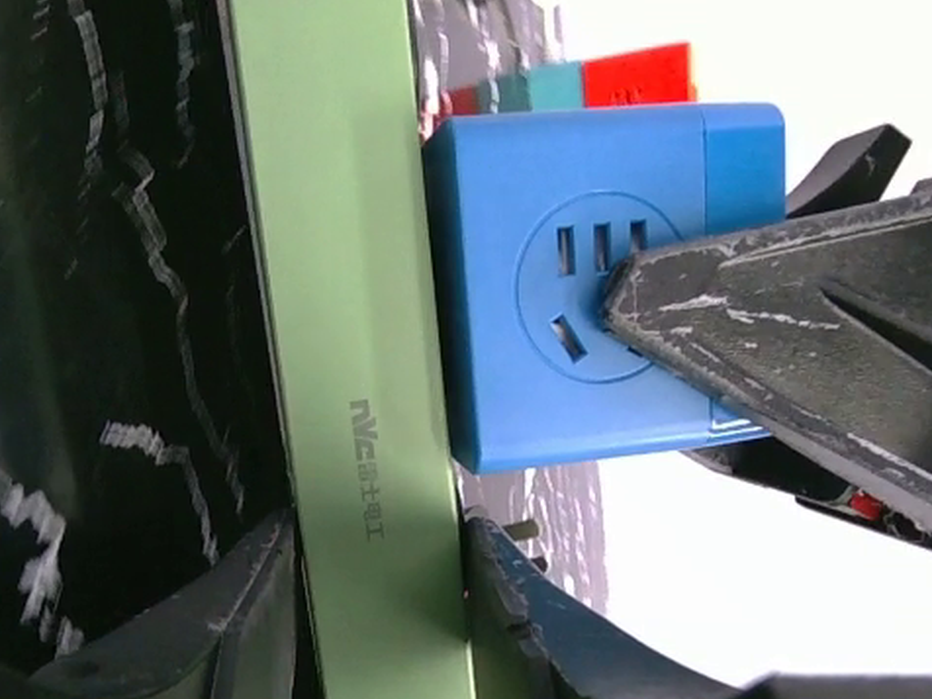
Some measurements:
[request] In terms of the image's left and right, which way does the green strip go to reach the blue cube plug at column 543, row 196?
[reply] right
[request] If someone slid the green strip over to the blue cube plug, would it travel up or down in the frame?
[reply] down
